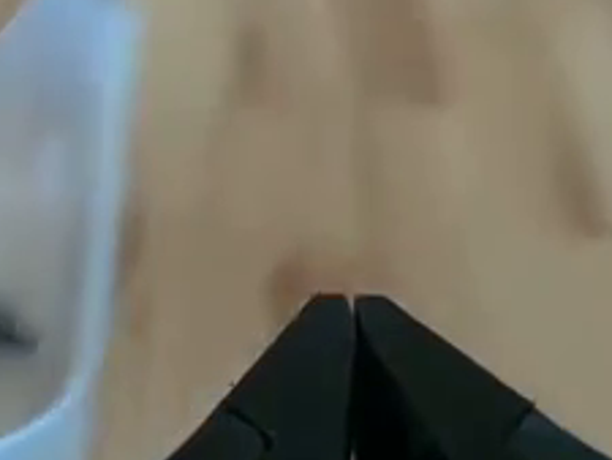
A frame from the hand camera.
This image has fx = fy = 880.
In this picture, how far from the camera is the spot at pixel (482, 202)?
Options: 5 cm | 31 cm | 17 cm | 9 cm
31 cm
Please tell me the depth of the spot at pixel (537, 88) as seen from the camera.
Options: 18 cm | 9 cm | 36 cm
36 cm
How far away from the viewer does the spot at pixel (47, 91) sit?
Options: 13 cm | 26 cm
26 cm
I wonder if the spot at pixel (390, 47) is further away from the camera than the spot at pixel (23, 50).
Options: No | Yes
Yes
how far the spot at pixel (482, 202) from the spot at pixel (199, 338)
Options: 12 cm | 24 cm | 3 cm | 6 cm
12 cm
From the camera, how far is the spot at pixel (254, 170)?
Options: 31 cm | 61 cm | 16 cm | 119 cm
31 cm
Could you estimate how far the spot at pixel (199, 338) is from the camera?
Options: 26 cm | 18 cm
26 cm
